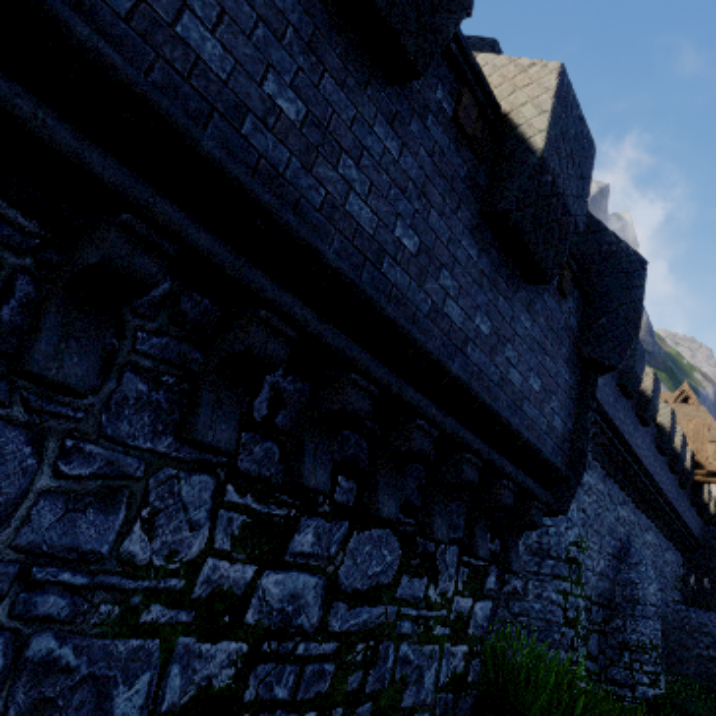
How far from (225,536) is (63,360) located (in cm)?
163

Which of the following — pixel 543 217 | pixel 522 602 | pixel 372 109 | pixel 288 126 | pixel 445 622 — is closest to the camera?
pixel 288 126

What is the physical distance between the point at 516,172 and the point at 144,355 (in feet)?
12.4

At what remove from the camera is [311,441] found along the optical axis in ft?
14.9

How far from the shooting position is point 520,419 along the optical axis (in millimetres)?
6663

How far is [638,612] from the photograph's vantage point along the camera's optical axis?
22.2m

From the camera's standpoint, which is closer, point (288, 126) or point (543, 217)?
point (288, 126)

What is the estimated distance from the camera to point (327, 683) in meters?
4.99

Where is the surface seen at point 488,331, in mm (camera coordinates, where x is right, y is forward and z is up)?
(1270, 5965, 268)

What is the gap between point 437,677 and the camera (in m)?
6.40

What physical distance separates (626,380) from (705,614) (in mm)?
14971

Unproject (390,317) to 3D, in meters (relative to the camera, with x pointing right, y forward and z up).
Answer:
(0.25, 4.51, 0.30)

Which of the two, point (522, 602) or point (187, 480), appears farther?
point (522, 602)

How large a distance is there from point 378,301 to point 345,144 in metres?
1.08

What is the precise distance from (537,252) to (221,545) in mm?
4033

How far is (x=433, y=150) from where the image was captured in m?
5.01

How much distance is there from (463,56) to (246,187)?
10.4 feet

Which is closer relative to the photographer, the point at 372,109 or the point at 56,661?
the point at 56,661

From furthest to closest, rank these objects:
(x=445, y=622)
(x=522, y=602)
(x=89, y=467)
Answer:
(x=522, y=602) > (x=445, y=622) > (x=89, y=467)

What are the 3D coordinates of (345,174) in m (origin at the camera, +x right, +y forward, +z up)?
(-0.07, 4.11, 1.23)

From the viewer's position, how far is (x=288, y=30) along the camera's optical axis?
3620mm

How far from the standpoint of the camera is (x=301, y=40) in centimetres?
372

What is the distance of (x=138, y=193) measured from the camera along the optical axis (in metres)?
2.99
